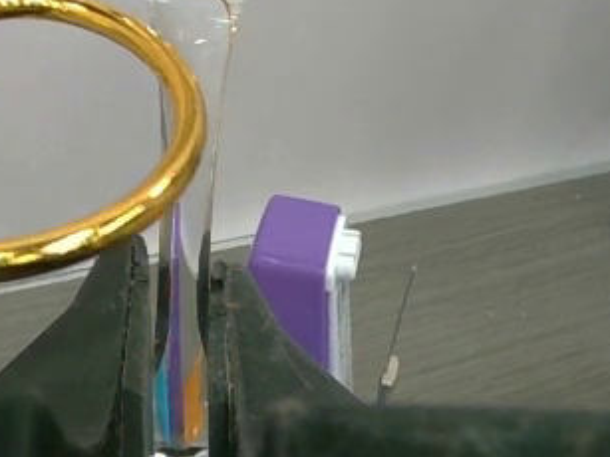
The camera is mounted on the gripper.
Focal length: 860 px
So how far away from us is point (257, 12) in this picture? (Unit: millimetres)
509 millimetres.
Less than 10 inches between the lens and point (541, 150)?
Nope.
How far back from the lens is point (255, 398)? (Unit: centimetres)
9 centimetres.
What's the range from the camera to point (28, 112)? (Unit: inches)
19 inches.
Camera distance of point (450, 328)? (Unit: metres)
0.54 metres.
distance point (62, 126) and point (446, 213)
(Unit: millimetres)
282 millimetres.
